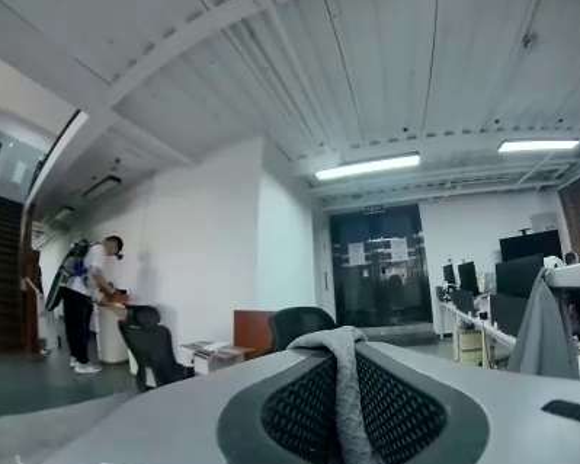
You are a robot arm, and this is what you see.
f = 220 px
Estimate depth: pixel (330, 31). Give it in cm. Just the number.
124.2
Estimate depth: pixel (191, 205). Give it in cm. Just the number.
265.1
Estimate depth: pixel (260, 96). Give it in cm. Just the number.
193.4
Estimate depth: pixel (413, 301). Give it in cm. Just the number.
356.8
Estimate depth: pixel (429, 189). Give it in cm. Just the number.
345.0
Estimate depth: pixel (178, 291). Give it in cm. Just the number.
246.1
